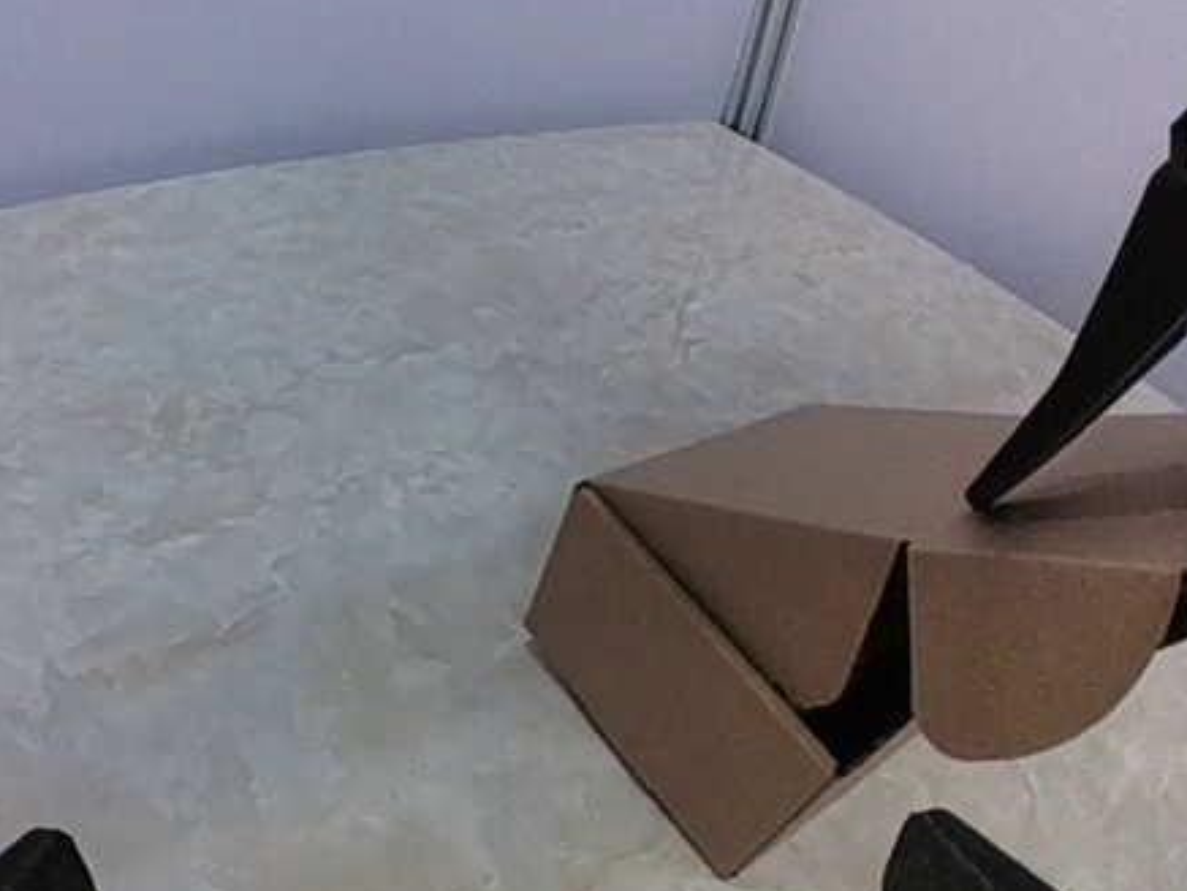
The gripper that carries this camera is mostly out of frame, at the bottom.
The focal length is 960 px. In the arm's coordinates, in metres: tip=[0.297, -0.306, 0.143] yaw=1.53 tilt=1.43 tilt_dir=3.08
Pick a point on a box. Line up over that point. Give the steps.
Box: pixel (783, 590)
Spot straight below the gripper: below the picture
Offset right in the picture ≈ 0.076 m
Offset up in the picture ≈ 0.098 m
Picture right, in the arm's axes = (cos(yaw), sin(yaw)) = (cos(1.53), sin(1.53)) = (0.041, 0.999)
Picture up, in the arm's axes = (-sin(yaw), cos(yaw)) = (-0.999, 0.041)
Move = offset right × picture right + offset up × picture up = 0.076 × (0.041, 0.999) + 0.098 × (-0.999, 0.041) = (-0.095, 0.080) m
Goal = tip + move = (0.297, -0.306) + (-0.095, 0.080) = (0.202, -0.226) m
Distance to move = √((-0.095)² + 0.080²) = 0.124 m
Lined up to begin with (within 0.02 m)? 0.124 ≥ 0.02, so no
